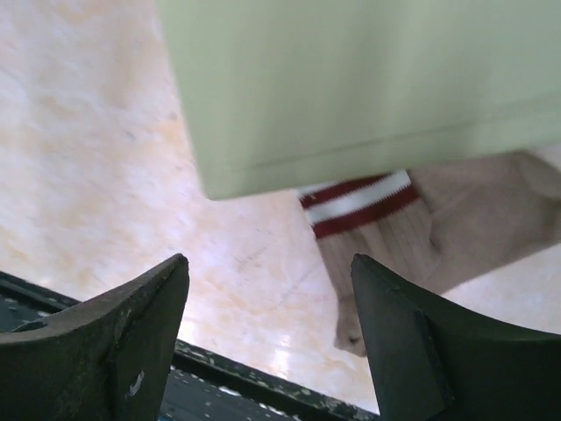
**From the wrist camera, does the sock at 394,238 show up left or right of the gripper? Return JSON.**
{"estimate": "right"}

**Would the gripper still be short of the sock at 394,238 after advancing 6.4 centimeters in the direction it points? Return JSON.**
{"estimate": false}

